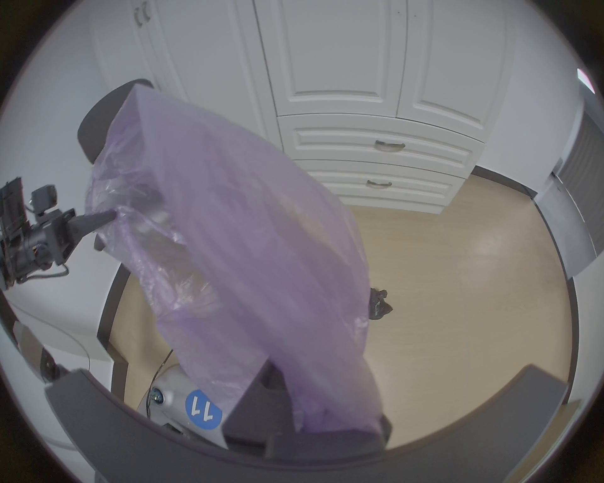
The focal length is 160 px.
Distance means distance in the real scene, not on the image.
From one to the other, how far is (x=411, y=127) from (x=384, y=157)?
15.2 cm

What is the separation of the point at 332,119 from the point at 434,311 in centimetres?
78.8

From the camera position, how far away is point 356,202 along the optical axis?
30.77 inches

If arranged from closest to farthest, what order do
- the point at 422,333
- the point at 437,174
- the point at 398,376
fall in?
the point at 398,376
the point at 422,333
the point at 437,174

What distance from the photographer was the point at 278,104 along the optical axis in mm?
439

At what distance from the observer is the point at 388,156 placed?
53.2cm

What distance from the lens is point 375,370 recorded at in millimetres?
425

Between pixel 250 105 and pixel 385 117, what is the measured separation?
45.4 centimetres

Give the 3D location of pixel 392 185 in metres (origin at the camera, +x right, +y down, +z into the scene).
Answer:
(0.402, -0.248, 0.642)

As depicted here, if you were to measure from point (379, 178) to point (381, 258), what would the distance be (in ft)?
1.111

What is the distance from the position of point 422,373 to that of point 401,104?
0.892 metres

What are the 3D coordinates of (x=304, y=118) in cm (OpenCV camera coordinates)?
(0.8, -41.9, 47.4)

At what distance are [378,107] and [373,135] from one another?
0.100 metres

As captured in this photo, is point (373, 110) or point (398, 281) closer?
point (373, 110)

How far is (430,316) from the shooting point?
0.485 meters

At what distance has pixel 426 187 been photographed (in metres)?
0.599

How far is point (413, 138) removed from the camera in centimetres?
44.6

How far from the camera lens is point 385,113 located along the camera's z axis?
40.4 centimetres

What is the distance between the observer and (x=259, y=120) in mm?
494

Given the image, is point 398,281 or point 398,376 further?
point 398,281

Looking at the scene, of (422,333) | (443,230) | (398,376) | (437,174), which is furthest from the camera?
(443,230)

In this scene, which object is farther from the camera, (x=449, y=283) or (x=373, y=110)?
(x=449, y=283)

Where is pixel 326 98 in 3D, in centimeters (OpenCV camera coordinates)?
(7.7, -44.9, 40.5)
